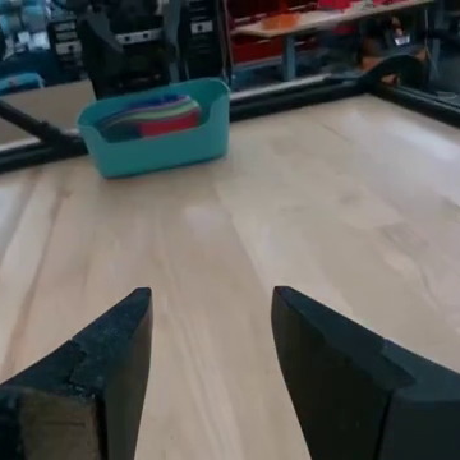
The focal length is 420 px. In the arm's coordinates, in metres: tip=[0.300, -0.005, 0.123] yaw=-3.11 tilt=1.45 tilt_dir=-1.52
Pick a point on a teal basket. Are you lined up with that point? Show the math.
Teal basket: at (133, 157)
Going straight down, the gripper lands: below the picture
Gap right in the picture ≈ -0.072 m
Gap up in the picture ≈ 0.409 m
Picture right, in the arm's axes = (cos(yaw), sin(yaw)) = (cos(-3.11), sin(-3.11)) = (-1.000, -0.032)
Picture up, in the arm's axes = (-sin(yaw), cos(yaw)) = (0.032, -1.000)
Move = gap right · picture right + gap up · picture up = -0.072 · (-1.000, -0.032) + 0.409 · (0.032, -1.000) = (0.085, -0.407) m
New position = tip + move = (0.300, -0.005) + (0.085, -0.407) = (0.385, -0.412) m
Length of the move = √(0.085² + (-0.407)²) = 0.416 m
Lined up (within 0.02 m)? 0.416 ≥ 0.02, so no
